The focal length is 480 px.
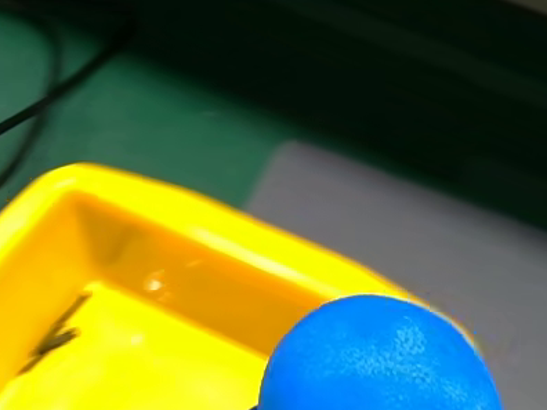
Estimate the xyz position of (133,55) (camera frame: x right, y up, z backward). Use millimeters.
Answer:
(-97, 103, -333)

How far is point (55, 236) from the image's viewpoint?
171 mm

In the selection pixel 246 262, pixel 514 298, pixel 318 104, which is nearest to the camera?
pixel 246 262

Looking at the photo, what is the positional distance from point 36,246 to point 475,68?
324mm

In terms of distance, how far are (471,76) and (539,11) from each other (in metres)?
0.150

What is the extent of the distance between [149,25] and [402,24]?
8.02 inches

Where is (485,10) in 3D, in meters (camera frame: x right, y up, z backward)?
(0.191, 0.176, -0.421)

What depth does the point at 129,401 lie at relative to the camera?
179mm

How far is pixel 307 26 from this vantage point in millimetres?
379

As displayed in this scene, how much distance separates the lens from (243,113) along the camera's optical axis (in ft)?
0.989

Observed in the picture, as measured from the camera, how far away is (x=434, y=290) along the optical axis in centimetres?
22.3

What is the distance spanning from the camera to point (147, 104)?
300 mm

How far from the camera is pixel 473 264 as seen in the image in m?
0.235

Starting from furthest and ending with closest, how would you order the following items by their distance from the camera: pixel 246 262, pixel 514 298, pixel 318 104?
pixel 318 104
pixel 514 298
pixel 246 262

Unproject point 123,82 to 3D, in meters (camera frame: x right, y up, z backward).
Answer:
(-0.097, 0.080, -0.314)

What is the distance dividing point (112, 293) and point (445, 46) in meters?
0.311

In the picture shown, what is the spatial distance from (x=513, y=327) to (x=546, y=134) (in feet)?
0.516

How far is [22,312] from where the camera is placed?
0.169m

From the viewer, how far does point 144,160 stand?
0.268 m

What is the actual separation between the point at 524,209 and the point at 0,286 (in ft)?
0.820

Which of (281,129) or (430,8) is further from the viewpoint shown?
(430,8)

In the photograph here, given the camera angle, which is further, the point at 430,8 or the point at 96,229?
the point at 430,8
